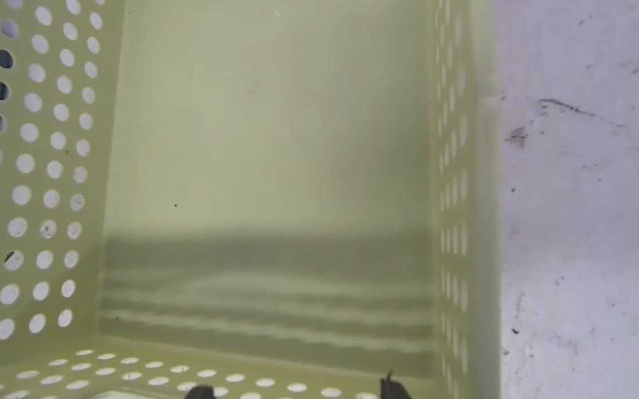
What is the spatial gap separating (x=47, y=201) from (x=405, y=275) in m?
0.185

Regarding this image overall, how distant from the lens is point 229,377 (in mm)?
174

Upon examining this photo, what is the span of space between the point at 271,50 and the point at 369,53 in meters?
0.055

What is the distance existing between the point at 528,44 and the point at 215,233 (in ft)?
0.575

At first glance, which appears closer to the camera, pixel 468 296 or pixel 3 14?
pixel 468 296

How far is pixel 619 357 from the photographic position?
16.1cm

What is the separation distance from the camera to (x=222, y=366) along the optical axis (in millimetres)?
187

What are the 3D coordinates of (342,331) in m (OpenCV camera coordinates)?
(0.010, 0.058, 0.186)

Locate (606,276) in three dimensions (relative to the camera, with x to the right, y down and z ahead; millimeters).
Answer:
(114, 29, 164)

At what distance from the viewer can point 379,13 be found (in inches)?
7.73

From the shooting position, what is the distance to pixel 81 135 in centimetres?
21.0

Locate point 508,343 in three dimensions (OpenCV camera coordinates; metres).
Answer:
(0.079, 0.056, 0.170)

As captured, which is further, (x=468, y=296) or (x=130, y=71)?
(x=130, y=71)

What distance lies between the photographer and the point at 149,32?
0.232 meters

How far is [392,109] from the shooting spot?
0.190 meters

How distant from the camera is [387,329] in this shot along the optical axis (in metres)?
0.181

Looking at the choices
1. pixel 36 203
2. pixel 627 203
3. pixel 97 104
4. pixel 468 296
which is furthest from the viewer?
pixel 97 104

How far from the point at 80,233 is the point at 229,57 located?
4.97 inches

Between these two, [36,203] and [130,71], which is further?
[130,71]

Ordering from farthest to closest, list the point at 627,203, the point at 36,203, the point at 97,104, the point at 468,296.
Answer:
the point at 97,104
the point at 36,203
the point at 627,203
the point at 468,296

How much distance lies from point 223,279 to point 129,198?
7.7 centimetres

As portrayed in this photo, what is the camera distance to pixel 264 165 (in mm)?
204

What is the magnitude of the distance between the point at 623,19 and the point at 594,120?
0.043 meters
